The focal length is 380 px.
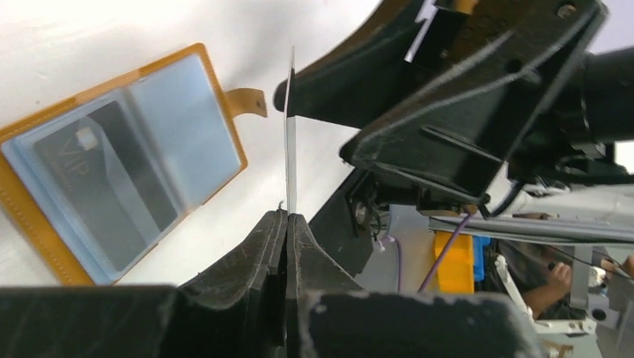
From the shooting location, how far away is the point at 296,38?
382 millimetres

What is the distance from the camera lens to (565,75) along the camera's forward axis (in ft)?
0.579

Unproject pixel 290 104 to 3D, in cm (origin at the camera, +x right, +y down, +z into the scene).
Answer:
(-1.4, -3.8, 19.4)

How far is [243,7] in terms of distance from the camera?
312 mm

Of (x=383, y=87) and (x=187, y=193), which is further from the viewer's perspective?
(x=187, y=193)

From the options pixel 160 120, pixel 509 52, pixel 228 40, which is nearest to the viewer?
pixel 509 52

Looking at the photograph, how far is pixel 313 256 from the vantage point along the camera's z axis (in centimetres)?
9.6

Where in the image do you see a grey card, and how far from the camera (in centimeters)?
(98, 181), 20.6 centimeters

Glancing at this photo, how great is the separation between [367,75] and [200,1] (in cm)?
14.4

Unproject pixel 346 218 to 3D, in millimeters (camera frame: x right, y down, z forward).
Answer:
(37, 50, 489)

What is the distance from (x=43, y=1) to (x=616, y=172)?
1.192 feet

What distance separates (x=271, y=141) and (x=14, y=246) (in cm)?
21.6

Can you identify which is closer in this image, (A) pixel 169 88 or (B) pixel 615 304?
(A) pixel 169 88

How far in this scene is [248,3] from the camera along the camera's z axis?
1.040ft

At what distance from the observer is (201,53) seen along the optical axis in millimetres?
273

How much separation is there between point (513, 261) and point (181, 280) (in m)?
1.551

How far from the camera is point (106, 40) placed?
0.212m

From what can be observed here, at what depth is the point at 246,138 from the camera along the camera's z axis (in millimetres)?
321
